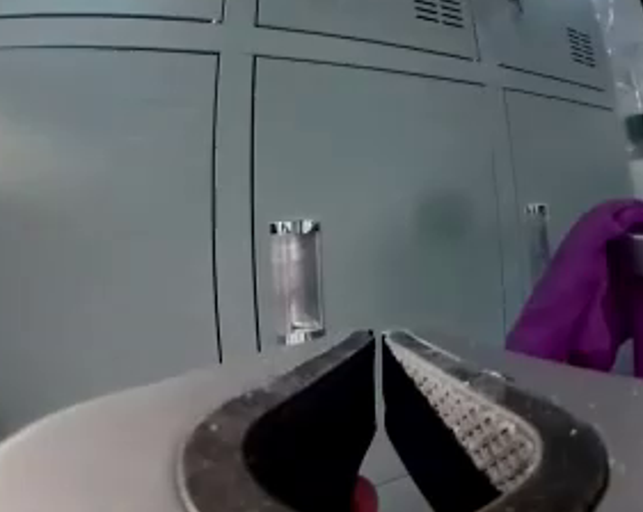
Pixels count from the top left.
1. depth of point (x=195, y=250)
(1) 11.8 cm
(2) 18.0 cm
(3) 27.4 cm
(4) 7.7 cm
3
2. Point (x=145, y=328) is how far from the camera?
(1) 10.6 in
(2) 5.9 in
1
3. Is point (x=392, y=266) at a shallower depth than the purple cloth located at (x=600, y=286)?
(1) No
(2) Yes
1
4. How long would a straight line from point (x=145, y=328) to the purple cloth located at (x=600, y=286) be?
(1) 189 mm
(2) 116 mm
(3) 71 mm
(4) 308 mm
4
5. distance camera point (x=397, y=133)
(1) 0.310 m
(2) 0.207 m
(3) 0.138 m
1
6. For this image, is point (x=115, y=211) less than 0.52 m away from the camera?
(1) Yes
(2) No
1
